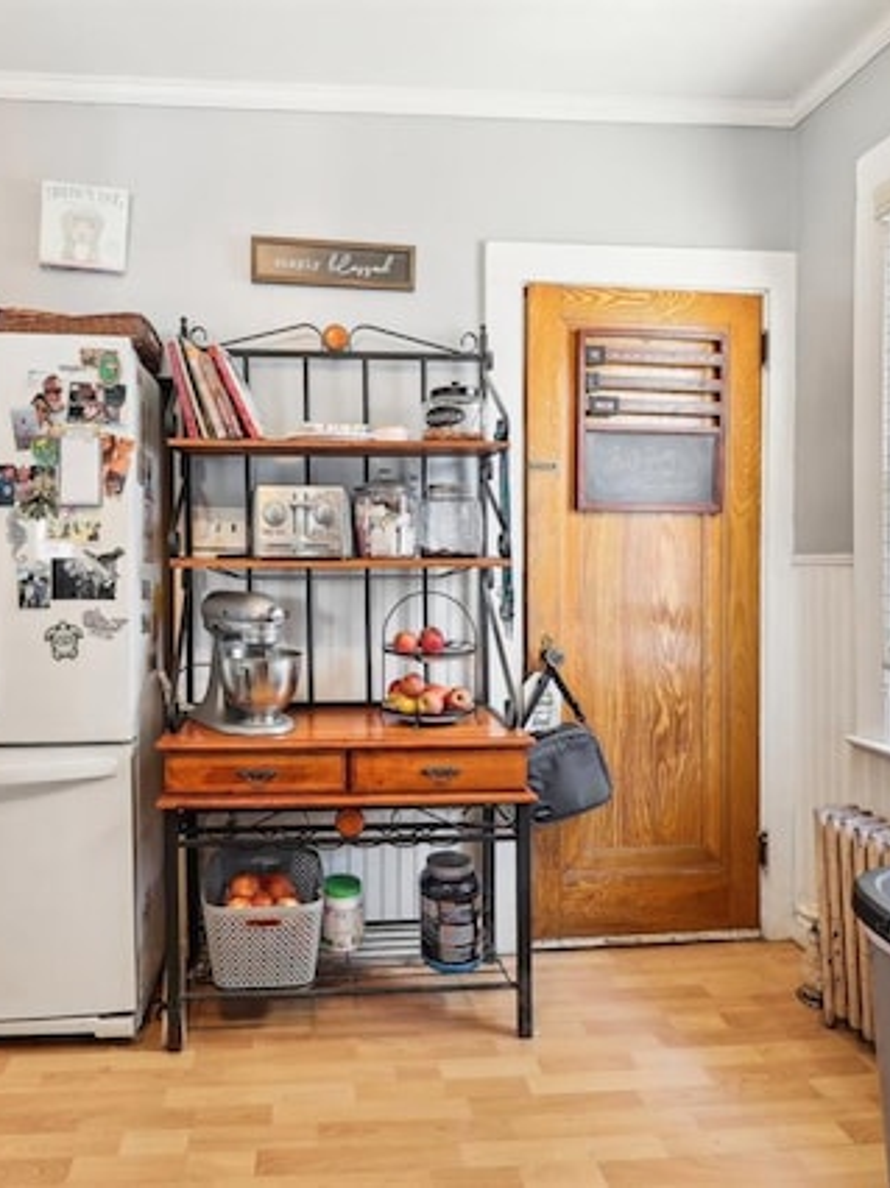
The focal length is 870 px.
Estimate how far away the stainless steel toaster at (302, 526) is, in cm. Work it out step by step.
Endpoints: (252, 521), (352, 521)
Real size ≈ 27.4 cm
Apparent size = 352 - 252 = 100 px
Distance from the camera = focal length · real size / apparent size = 870 · 27.4 / 100 = 238.4 cm
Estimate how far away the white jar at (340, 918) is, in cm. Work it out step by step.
Endpoints: (344, 873), (343, 954)
Real size ≈ 22.0 cm
Apparent size = √((344 - 343)² + (954 - 873)²) = 81 px
Distance from the camera = focal length · real size / apparent size = 870 · 22.0 / 81 = 236.3 cm
